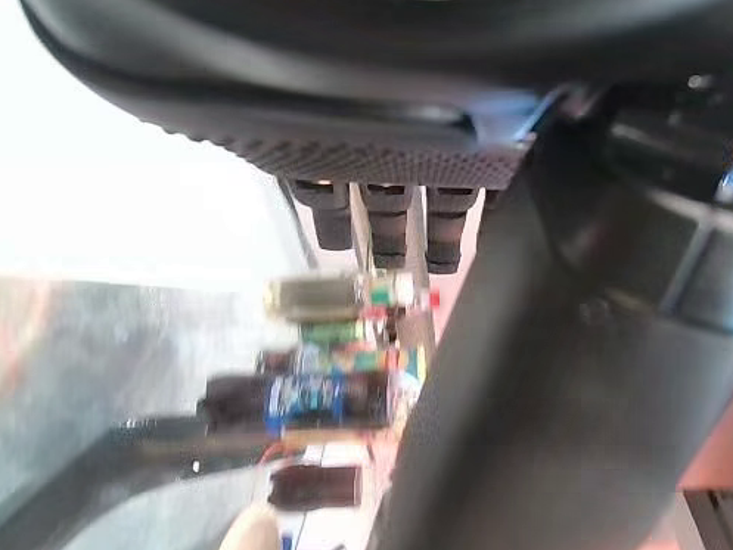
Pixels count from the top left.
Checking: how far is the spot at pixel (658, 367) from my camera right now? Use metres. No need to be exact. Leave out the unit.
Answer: 0.05
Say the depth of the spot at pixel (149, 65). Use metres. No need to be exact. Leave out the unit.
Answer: 0.06
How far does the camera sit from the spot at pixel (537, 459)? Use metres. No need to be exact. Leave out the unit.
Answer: 0.06
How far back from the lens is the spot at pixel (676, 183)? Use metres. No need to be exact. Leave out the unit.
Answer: 0.05
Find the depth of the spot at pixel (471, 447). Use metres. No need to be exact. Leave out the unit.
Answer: 0.06
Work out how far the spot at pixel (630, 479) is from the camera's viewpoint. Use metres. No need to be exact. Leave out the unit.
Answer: 0.06
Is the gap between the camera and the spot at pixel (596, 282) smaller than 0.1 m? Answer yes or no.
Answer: Yes
